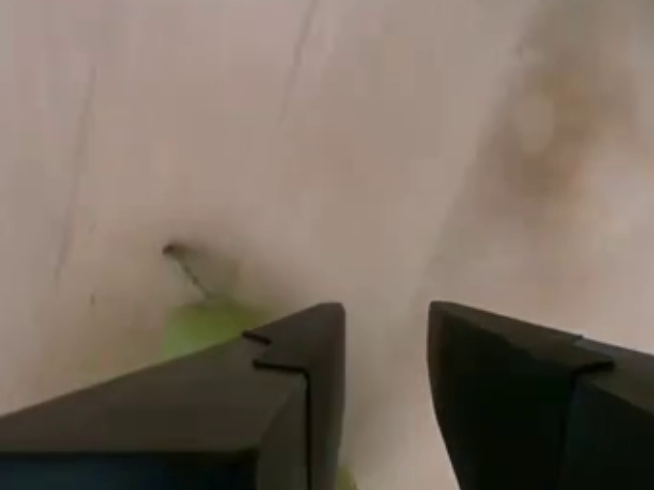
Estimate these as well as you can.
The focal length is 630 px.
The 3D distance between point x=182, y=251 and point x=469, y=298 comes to 3.0 inches.
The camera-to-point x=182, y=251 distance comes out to 6.4 inches.
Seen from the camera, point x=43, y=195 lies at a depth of 6.3 inches.
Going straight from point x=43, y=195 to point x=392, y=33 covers 3.8 inches.
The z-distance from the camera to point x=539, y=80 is 5.6 inches.
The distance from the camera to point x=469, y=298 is 6.5 inches.
